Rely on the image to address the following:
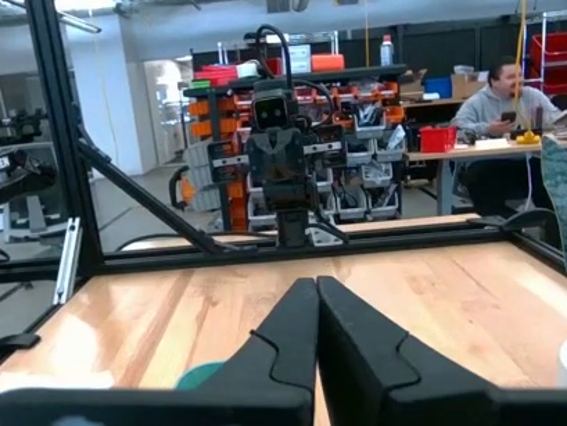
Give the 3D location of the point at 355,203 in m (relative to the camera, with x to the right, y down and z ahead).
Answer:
(0.446, -0.059, 2.803)

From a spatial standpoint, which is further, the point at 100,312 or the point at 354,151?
the point at 354,151

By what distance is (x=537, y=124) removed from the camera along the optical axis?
3.081m

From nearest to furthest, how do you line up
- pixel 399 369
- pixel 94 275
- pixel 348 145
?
pixel 399 369 → pixel 94 275 → pixel 348 145

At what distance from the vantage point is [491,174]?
2.953 meters

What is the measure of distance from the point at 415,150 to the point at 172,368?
8.953 feet

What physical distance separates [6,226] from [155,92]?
2.494m

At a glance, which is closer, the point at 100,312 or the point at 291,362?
the point at 291,362

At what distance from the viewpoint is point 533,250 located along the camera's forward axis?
73.3 cm

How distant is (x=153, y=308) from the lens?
0.642 m

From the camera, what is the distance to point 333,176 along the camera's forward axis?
2770 millimetres

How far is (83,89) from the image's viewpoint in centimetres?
510.5

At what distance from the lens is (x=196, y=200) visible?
11.118ft

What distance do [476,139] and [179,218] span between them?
2723mm

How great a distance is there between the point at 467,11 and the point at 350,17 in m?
1.315

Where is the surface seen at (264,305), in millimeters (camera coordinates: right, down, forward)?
(-28, 131, 626)

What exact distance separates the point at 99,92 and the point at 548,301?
539.2 centimetres

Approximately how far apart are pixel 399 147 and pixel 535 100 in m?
1.159

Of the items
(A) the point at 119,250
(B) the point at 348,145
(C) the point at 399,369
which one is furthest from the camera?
(B) the point at 348,145

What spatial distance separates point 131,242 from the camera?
36.62 inches

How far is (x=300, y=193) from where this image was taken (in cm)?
75.2

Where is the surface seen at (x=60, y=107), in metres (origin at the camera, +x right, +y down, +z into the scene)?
(-0.368, -0.173, 0.719)

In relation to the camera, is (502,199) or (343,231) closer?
(343,231)
